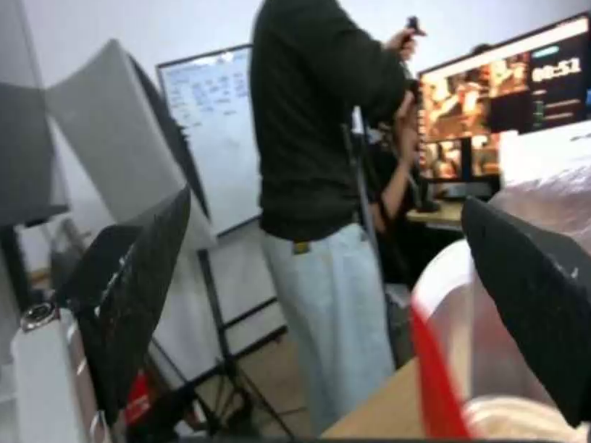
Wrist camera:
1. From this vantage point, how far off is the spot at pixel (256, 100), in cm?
Around 103.7 centimetres
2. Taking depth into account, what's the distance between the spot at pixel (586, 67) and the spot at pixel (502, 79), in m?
Around 0.260 metres
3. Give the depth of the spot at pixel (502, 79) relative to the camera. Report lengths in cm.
Around 126.5 centimetres
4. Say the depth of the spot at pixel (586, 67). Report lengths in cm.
Around 103.8 centimetres
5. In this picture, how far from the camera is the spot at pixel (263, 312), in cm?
Around 271.8 centimetres
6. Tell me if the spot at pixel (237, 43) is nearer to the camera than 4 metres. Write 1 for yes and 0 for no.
1
